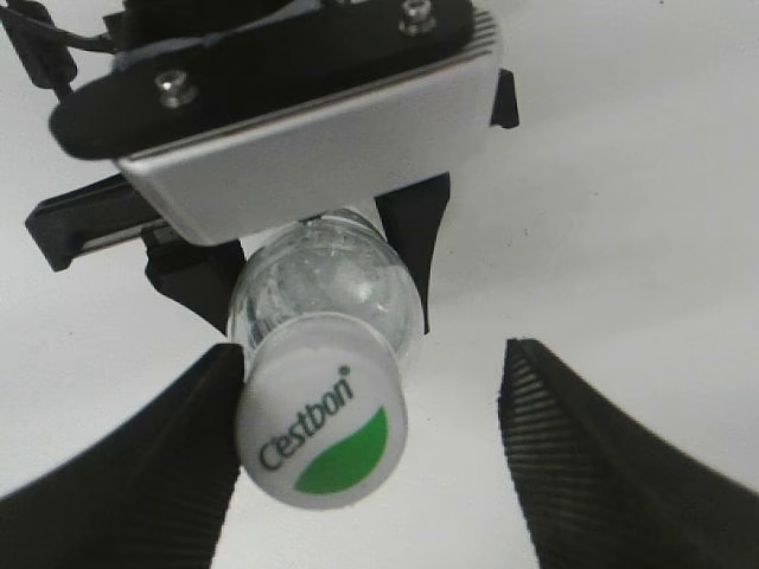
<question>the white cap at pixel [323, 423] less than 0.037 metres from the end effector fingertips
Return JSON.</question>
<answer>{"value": true}</answer>
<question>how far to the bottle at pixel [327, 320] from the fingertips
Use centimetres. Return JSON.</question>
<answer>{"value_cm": 2.1}</answer>
